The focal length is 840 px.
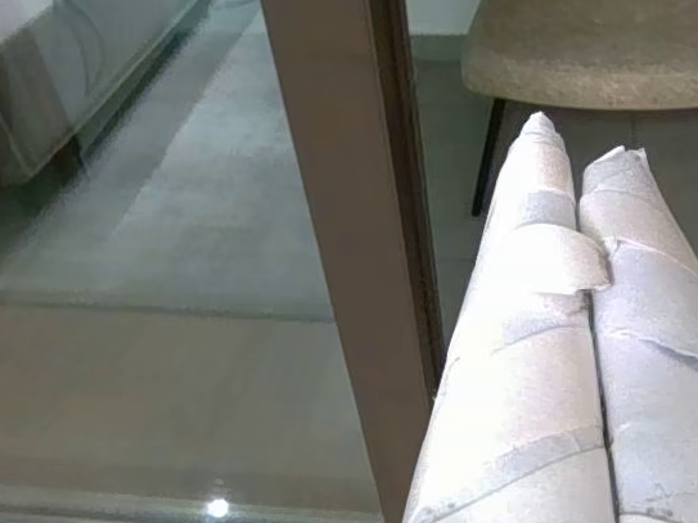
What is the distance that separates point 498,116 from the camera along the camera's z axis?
1822 mm

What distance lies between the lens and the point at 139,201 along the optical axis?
0.807m

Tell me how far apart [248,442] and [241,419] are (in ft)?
0.155

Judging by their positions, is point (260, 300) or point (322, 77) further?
point (260, 300)

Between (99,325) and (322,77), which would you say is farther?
(99,325)

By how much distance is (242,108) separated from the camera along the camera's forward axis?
0.696 m

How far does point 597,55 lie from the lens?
4.858ft

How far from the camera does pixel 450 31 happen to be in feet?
6.900

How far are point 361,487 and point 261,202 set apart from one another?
18.50 inches

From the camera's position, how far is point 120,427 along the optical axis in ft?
3.554

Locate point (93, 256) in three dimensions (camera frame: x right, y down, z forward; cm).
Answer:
(-24.4, -0.5, 87.5)

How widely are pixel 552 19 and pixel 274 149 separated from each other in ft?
3.491

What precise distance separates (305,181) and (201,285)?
209 mm

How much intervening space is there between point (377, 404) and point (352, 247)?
0.228 meters

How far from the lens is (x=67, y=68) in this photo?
0.721 m

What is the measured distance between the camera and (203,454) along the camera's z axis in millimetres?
1090

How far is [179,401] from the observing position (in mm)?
1019

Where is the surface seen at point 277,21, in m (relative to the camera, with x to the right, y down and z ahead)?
(-0.048, -0.169, 0.603)

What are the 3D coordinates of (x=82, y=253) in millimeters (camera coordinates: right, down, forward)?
(-253, -7, 875)

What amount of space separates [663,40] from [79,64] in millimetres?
1143
